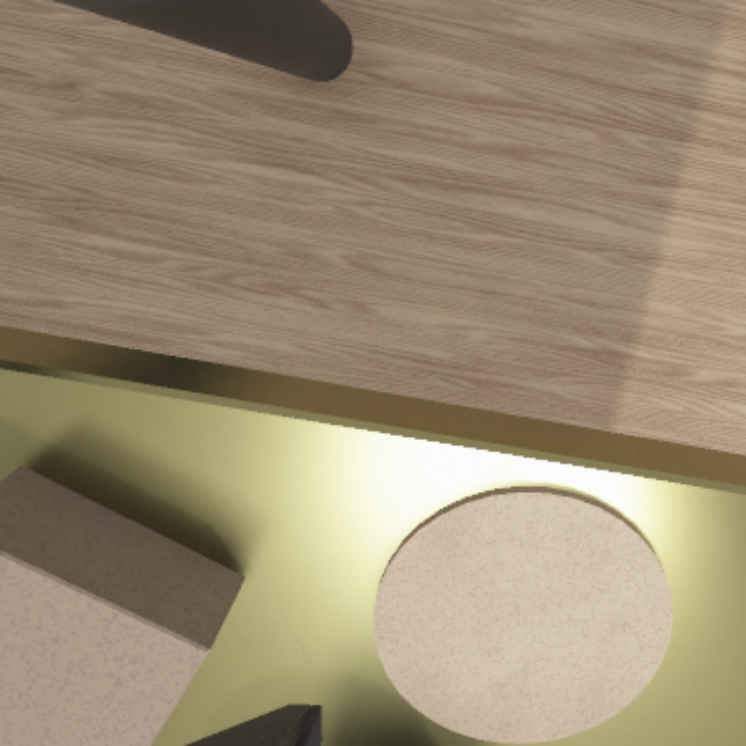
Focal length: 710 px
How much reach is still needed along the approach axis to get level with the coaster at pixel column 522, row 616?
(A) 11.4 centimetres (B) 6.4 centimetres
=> (A)
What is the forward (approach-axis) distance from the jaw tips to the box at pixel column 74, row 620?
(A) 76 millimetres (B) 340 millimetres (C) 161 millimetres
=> (A)
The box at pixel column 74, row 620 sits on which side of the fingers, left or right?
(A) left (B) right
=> (A)
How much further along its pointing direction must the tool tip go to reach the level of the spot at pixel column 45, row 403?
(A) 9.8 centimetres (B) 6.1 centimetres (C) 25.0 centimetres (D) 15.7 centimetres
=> (A)
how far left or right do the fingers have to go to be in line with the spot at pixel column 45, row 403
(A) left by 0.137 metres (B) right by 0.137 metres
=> (A)
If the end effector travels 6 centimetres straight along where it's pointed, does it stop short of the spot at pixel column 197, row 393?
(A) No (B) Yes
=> (B)
